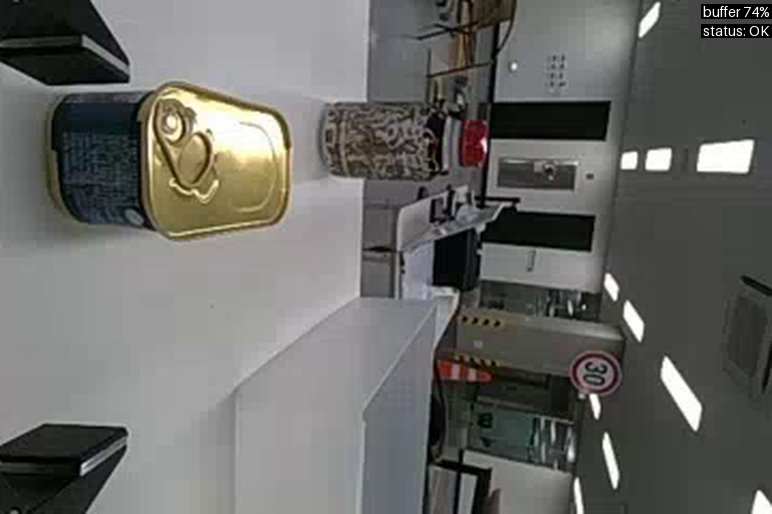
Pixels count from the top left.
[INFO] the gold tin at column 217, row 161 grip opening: 0.055 m
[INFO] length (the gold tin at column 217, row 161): 0.108 m
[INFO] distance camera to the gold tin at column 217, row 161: 0.191 m
